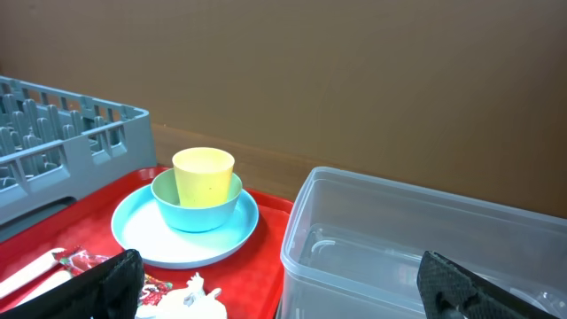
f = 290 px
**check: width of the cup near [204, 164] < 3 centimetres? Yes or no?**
no

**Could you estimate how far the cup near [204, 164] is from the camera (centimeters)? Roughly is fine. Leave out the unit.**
37

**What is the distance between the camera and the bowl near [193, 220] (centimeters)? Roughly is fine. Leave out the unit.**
35

